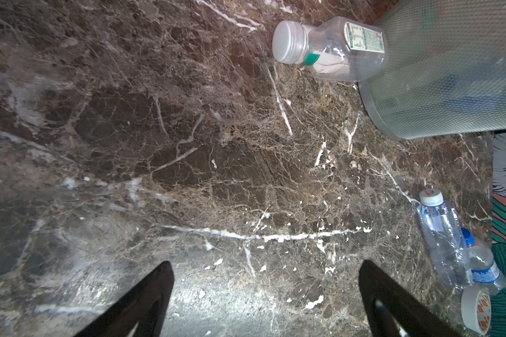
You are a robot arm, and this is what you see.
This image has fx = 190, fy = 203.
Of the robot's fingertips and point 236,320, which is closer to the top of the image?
the robot's fingertips
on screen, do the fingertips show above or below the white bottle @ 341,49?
below
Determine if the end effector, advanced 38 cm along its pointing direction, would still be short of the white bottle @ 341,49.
no
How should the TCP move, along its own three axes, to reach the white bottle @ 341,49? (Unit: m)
right: 0.096; up: 0.099; forward: 0.195
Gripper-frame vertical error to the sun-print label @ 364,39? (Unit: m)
up: 0.111
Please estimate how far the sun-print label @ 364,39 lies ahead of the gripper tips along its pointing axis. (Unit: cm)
21.8
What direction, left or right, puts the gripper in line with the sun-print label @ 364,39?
right
